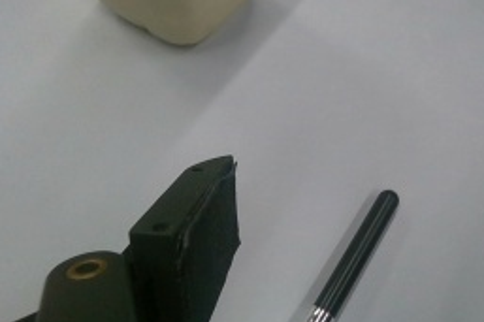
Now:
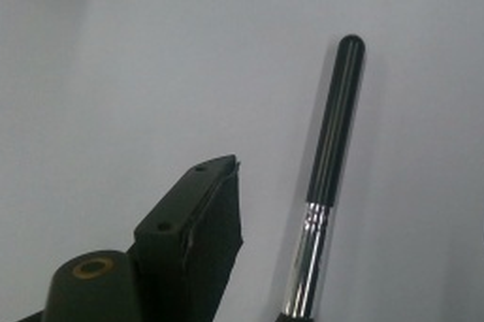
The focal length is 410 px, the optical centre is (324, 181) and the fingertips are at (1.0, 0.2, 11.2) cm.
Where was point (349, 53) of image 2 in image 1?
[385, 204]
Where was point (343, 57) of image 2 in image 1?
[379, 206]
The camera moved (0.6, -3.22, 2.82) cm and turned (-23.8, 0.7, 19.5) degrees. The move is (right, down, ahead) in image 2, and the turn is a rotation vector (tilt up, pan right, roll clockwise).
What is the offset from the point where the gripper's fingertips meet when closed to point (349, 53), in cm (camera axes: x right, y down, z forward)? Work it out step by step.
Same point in image 1: (385, 204)
Lens distortion: small
Without the rotation = (385, 204) rotated by (23.8, -0.7, -19.5) degrees = (358, 7)
Disparity in y = 7 - 53 = -46 px
Pixels from centre = 7 - 181 = -174 px
Depth = (focal length · move down - pixels from centre · move ahead) / disparity = (410 · (-3.22) - (-174) · 2.82) / (-46) = (-1320.2 - (-490.68)) / (-46) = -829.52 / (-46) = 18.0 cm
Right of the camera = (x - centre x) · depth / focal length = (349 - 324) · 18.0 / 410 = 1.1 cm
Down from the camera = (y - centre y) · depth / focal length = (53 - 181) · 18.0 / 410 = -5.6 cm
Offset = (right, down, depth) - fingertips = (1.1, -5.6, 18.0) - (1.0, 0.2, 11.2) = (0.1, -5.8, 6.8) cm
Between the fingers? no
